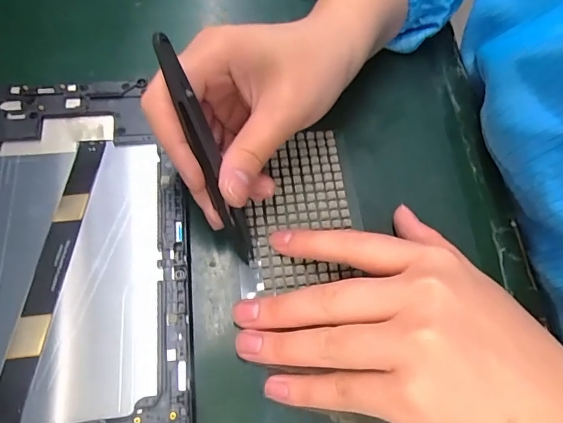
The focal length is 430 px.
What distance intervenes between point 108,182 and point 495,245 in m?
0.215

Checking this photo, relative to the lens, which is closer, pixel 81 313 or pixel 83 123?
pixel 81 313

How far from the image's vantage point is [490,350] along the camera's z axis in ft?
0.520

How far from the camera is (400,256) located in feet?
0.623

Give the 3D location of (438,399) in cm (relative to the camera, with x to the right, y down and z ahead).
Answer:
(5.7, 6.8, 15.4)

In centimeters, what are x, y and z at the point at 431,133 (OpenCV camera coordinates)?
(9.7, -5.0, 27.7)

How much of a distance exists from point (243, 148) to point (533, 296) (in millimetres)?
172

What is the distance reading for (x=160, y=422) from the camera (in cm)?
17.7

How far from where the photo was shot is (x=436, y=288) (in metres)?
0.167

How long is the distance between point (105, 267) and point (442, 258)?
15.4cm

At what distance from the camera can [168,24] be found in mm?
316

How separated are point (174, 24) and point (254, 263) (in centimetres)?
19.9

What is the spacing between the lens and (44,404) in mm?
177

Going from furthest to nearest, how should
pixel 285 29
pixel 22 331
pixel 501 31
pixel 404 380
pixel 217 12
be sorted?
pixel 217 12
pixel 501 31
pixel 285 29
pixel 22 331
pixel 404 380

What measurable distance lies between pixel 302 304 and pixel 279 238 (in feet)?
0.130

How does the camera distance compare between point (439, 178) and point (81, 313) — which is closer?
point (81, 313)

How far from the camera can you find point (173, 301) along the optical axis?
7.80 inches

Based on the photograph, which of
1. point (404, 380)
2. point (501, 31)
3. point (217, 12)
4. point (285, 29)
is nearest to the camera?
point (404, 380)

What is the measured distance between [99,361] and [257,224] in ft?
0.327

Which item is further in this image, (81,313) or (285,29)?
(285,29)

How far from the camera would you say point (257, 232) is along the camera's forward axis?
232 mm

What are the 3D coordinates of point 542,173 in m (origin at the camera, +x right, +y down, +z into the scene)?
(0.124, -0.018, 0.204)

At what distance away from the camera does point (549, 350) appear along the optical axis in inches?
6.76
